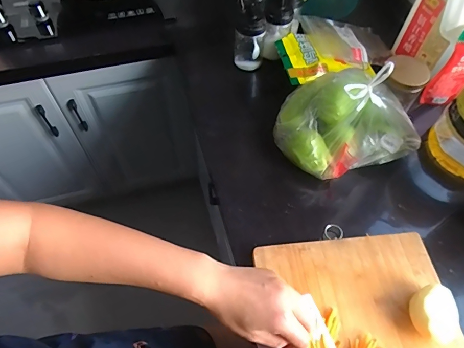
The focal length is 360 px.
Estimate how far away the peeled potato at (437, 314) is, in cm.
49.0
